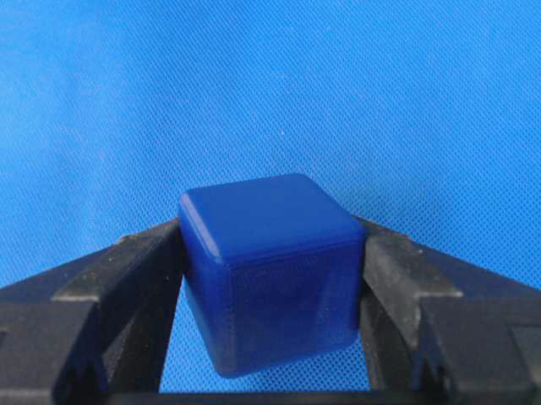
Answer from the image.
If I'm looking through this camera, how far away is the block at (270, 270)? 12.4 cm
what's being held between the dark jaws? block
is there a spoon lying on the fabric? no, there's no spoon there.
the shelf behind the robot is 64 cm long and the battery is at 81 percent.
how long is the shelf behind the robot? the shelf is 64 cm long.
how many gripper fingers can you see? two of them
